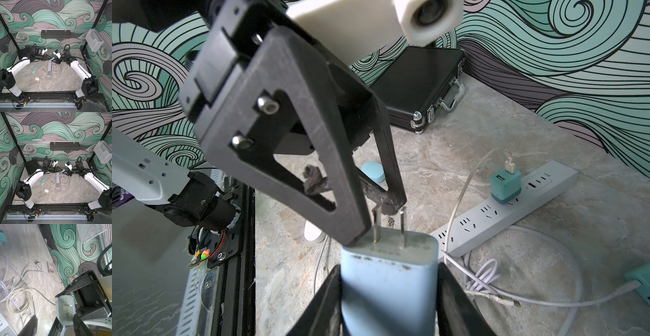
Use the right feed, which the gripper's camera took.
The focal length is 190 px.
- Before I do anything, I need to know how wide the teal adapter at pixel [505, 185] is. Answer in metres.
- Probably around 0.049 m.
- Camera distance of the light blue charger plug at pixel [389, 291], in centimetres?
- 7.6 cm, roughly.
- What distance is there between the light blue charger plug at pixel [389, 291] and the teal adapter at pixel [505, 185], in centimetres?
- Around 29.0 cm, point to point.
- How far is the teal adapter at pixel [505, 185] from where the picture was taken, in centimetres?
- About 29.7 cm from the camera.
